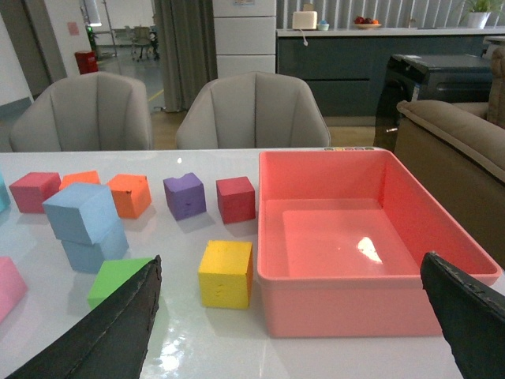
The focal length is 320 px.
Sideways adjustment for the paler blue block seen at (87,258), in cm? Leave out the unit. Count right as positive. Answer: -24.8
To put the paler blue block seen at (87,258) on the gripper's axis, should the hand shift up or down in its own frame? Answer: down
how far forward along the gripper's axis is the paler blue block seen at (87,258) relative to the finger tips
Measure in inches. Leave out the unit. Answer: 10.4
